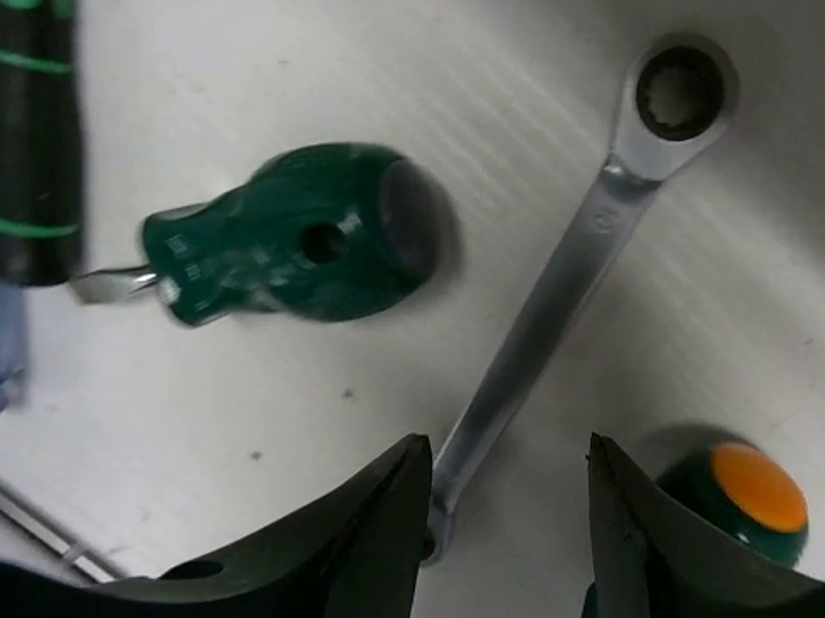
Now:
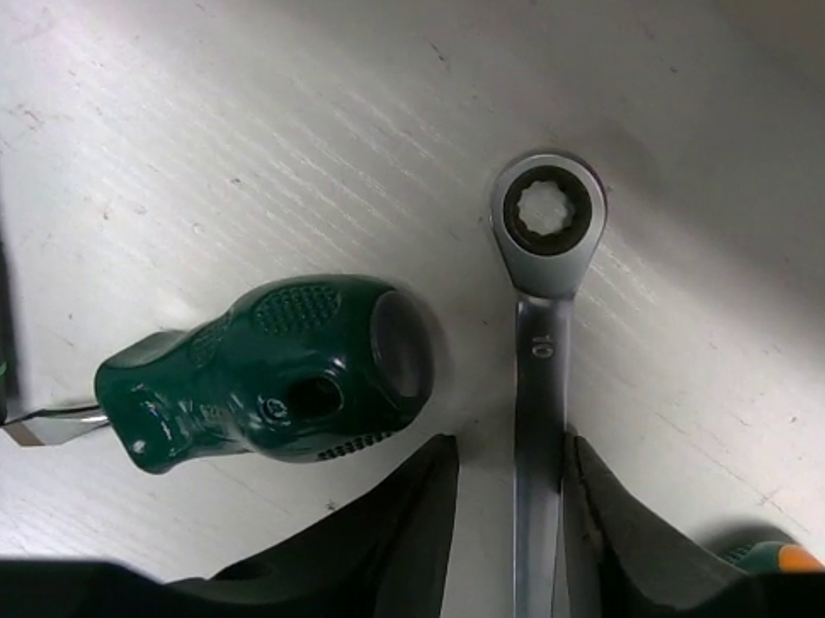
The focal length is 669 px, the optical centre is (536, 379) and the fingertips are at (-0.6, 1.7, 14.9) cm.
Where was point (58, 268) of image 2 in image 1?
[125, 142]
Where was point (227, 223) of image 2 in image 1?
[273, 104]
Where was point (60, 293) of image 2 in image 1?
[125, 166]
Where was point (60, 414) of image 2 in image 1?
[115, 273]
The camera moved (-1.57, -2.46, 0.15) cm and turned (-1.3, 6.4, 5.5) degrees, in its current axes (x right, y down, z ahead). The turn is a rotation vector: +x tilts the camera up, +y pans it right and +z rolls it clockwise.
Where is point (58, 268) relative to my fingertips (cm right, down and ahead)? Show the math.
Same point in image 1: (125, 142)
Lens distortion: small
Corrected for the turn = (125, 142) rotated by (1.3, -6.4, -5.5) degrees = (-14, 152)
Disparity in y = 152 − 268 = -116 px
Pixels from centre = 152 − 379 = -227 px
Depth = (focal length × move down − pixels from centre × move ahead) ÷ disparity = (669 × (-2.46) − (-227) × 0.15) ÷ (-116) = (-1645.74 − (-34.05)) ÷ (-116) = -1611.69 ÷ (-116) = 13.9 cm
Right of the camera ≈ -10.1 cm
Down from the camera ≈ -2.4 cm
From the fingertips = (right, down, depth) − fingertips = (-10.1, -2.4, 13.9) − (-0.6, 1.7, 14.9) = (-9.5, -4.1, -1.0) cm
Between the fingers? no
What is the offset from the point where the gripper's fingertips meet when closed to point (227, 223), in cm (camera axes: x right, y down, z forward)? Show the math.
Same point in image 1: (273, 104)
Lens distortion: small
Corrected for the turn = (273, 104) rotated by (1.3, -6.4, -5.5) degrees = (151, 102)
Disparity in y = 102 − 223 = -121 px
Pixels from centre = 102 − 379 = -277 px
Depth = (focal length × move down − pixels from centre × move ahead) ÷ disparity = (669 × (-2.46) − (-277) × 0.15) ÷ (-121) = (-1645.74 − (-41.55)) ÷ (-121) = -1604.19 ÷ (-121) = 13.3 cm
Right of the camera = (x − centre x) × depth ÷ focal length = (227 − 536) × 13.3 ÷ 669 = -6.1 cm
Down from the camera = (y − centre y) × depth ÷ focal length = (223 − 379) × 13.3 ÷ 669 = -3.1 cm
From the fingertips = (right, down, depth) − fingertips = (-6.1, -3.1, 13.3) − (-0.6, 1.7, 14.9) = (-5.5, -4.8, -1.6) cm
Between the fingers? no
